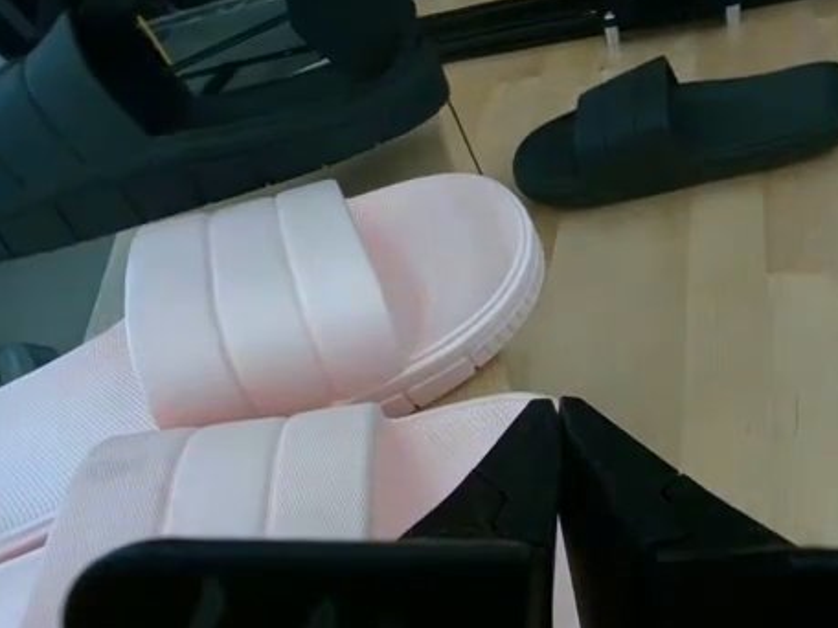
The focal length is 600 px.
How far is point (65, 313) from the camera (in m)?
2.032
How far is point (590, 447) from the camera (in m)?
0.083
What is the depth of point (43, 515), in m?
0.187
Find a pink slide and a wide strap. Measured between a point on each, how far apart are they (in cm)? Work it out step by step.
Pink slide: pixel (317, 300), depth ≈ 17.2 cm
Wide strap: pixel (260, 316), depth ≈ 17.2 cm
Offset in the image plane ≈ 1.7 cm
Depth offset = 17.2 − 17.2 = 0.0 cm
Total distance = √(offset in the image plane² + depth offset²) = √(1.7² + 0.0²) = 1.7 cm
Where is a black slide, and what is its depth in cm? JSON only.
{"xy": [658, 134], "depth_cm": 38.8}
